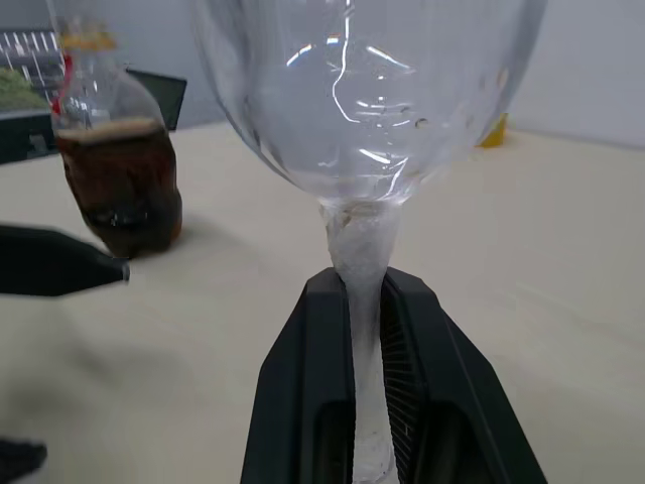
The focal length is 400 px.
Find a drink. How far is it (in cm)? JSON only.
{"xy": [119, 161], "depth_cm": 26.3}
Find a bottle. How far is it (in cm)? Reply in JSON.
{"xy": [113, 141], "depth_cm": 25.7}
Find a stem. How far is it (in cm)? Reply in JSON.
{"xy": [361, 229], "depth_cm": 8.0}
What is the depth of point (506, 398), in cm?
6.2
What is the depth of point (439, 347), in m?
0.067
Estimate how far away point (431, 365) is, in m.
0.063
